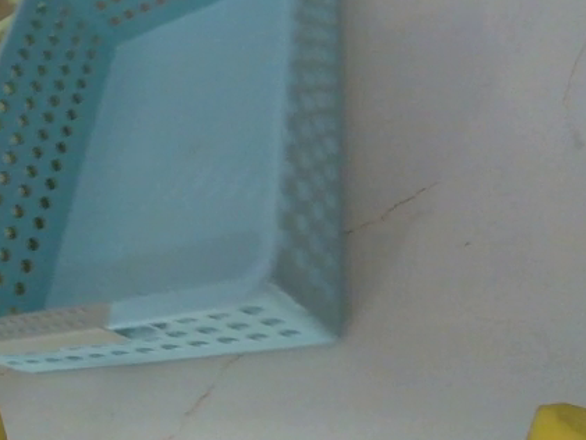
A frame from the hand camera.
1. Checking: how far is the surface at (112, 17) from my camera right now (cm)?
About 40.5 centimeters.
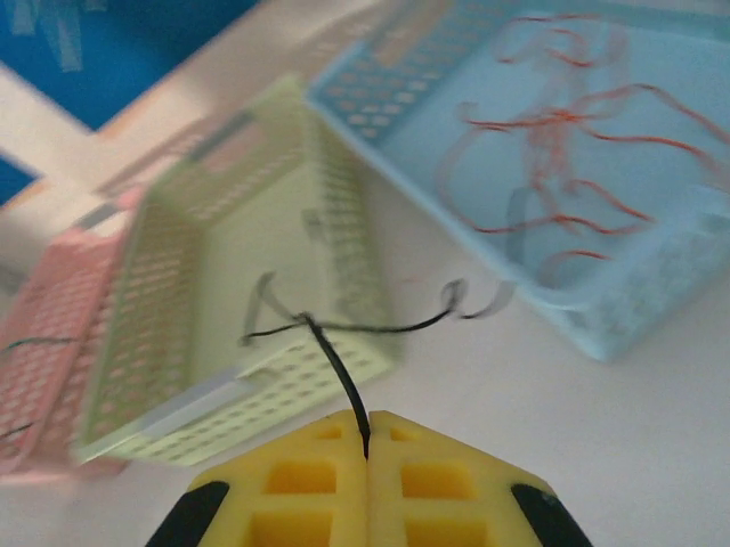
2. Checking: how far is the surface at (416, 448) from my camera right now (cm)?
About 7.4 centimeters.
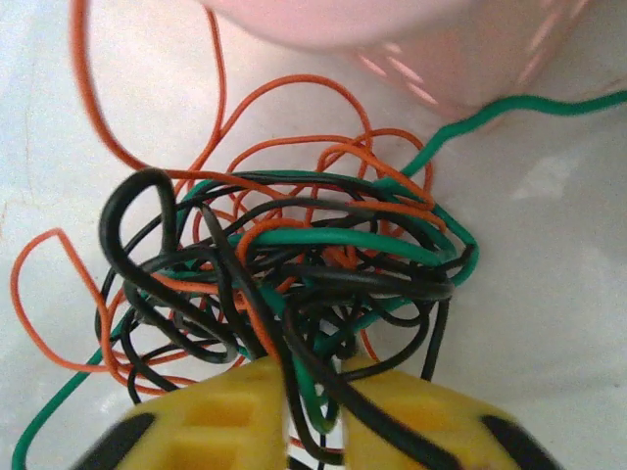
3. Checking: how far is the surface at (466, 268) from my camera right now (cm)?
About 9.7 centimeters.
